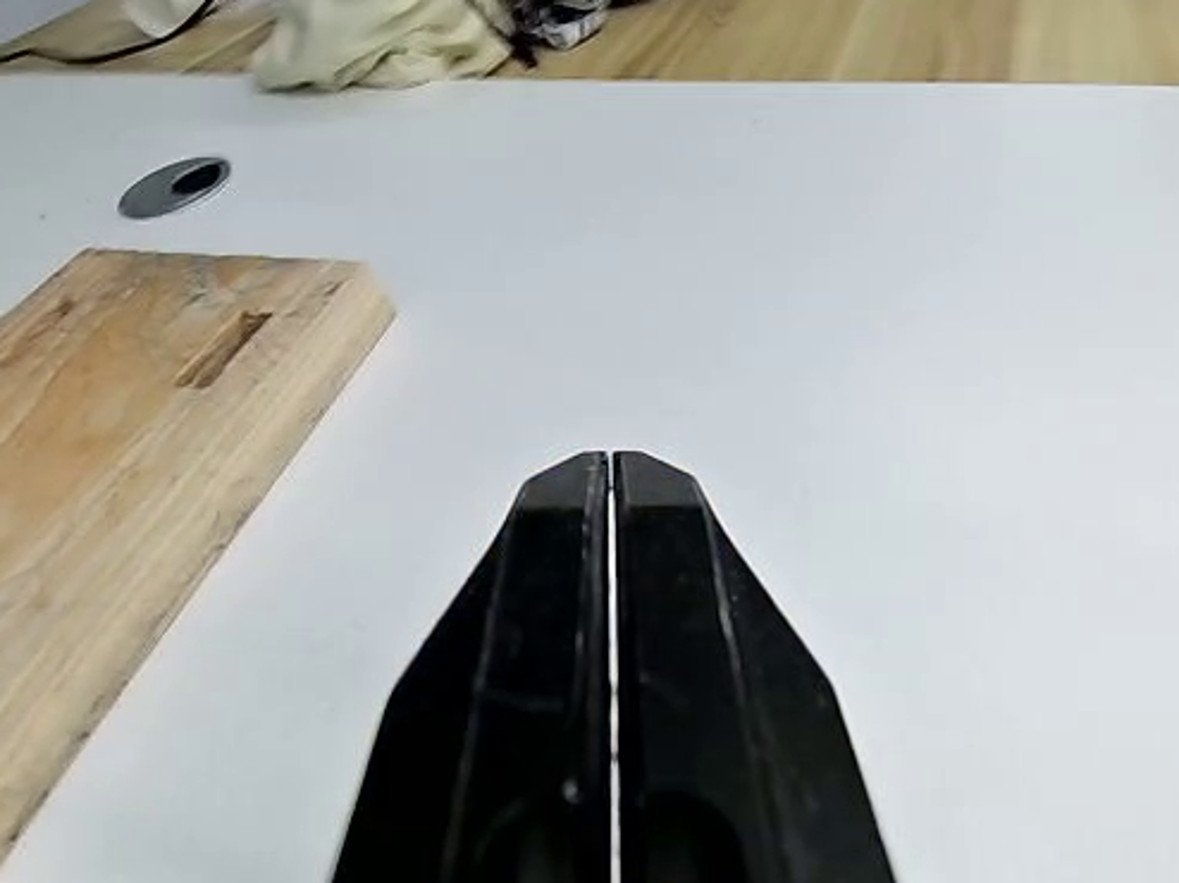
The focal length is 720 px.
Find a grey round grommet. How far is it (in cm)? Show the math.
Position in the image: (192, 180)
Edge pixels: (119, 211), (228, 163)
Apparent size = √((228 − 119)² + (211 − 163)²) = 119 px
True size ≈ 6.3 cm
Distance = focal length × true size ÷ apparent size = 720 × 6.3 ÷ 119 = 38.1 cm
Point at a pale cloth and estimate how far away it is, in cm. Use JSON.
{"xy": [373, 13], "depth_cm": 40.6}
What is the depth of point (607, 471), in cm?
8.9
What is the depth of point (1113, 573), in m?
0.173
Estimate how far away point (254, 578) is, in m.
0.211
